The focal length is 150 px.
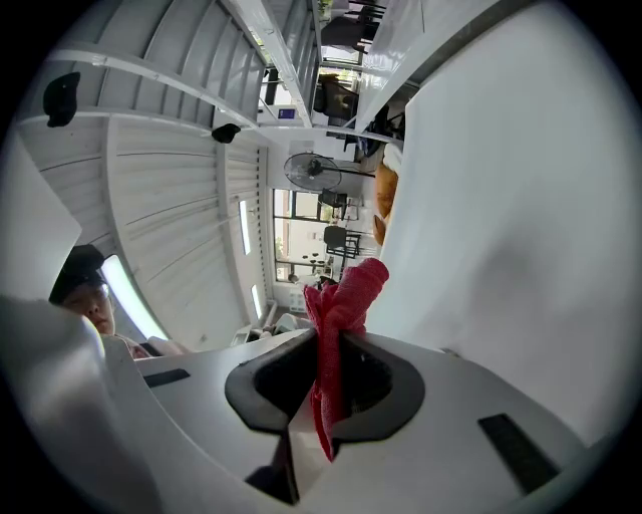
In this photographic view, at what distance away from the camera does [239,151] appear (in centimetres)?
270.7

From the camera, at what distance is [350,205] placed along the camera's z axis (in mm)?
3660

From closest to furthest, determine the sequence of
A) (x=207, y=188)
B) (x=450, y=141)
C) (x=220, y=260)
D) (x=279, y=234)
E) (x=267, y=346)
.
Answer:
(x=267, y=346) < (x=450, y=141) < (x=207, y=188) < (x=220, y=260) < (x=279, y=234)

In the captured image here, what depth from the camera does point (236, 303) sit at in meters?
3.43

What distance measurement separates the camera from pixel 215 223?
2.47 metres

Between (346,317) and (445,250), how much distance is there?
15.6 cm

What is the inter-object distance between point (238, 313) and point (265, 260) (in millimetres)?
1818

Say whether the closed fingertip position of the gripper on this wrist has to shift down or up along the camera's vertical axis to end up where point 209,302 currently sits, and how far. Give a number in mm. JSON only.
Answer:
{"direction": "down", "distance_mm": 854}

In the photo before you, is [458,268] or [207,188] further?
[207,188]

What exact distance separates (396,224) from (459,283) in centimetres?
19.0

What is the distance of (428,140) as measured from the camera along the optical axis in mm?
181

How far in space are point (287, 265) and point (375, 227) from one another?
3767mm

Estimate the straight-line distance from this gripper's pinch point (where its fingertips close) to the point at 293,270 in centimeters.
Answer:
478.2

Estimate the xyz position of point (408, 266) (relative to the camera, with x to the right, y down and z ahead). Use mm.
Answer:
(139, 18, 242)

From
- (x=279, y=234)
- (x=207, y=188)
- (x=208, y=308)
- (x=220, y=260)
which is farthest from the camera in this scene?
(x=279, y=234)

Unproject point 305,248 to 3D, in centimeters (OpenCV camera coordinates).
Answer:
(-71.4, -23.5, 475.1)

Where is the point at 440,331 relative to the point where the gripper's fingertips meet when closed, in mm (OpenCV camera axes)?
(143, 39, 40)

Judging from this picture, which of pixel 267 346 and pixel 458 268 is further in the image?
pixel 458 268

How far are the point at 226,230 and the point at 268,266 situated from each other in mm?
2198

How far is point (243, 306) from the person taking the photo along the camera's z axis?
3.58 metres

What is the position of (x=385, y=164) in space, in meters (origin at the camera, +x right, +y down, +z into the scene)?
(0.527, -0.841, 1.217)

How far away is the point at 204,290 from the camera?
90.37 inches

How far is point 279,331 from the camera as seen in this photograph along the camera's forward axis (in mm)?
201

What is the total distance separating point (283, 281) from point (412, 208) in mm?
4972

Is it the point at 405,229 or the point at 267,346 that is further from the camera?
the point at 405,229

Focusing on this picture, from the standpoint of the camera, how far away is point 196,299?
207.7 cm

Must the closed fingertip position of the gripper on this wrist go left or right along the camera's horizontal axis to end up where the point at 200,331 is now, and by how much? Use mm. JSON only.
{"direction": "left", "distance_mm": 2331}
